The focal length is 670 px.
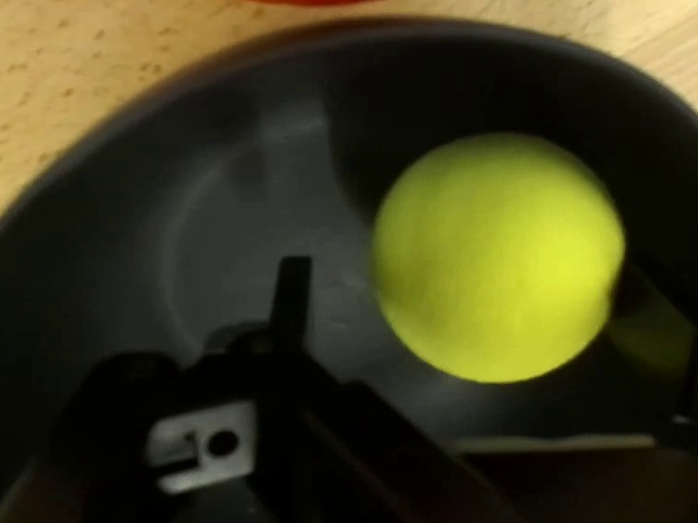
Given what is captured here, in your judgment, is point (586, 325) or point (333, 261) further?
point (333, 261)

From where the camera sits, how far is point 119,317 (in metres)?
0.180

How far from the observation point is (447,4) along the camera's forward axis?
0.168 m

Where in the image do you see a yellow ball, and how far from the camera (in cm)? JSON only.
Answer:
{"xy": [502, 259], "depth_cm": 14.2}

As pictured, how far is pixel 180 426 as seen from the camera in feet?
0.338

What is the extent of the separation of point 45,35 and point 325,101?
66mm

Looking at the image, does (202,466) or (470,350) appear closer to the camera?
(202,466)

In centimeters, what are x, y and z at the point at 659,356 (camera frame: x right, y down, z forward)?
(6.5, 2.0, 13.9)

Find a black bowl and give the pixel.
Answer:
(12,305)

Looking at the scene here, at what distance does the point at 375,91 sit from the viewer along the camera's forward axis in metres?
0.167

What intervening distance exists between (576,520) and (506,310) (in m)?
0.067

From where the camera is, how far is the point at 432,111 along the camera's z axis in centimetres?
17.1

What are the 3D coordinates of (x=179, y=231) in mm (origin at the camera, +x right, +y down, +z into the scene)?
(-46, -8, 183)

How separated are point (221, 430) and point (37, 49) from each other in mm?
104

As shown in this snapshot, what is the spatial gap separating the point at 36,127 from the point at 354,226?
8.5 cm

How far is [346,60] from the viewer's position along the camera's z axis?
16.0 cm

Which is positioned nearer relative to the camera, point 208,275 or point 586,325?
point 586,325

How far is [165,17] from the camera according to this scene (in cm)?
15.9

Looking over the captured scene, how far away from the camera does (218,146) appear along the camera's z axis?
17.0cm
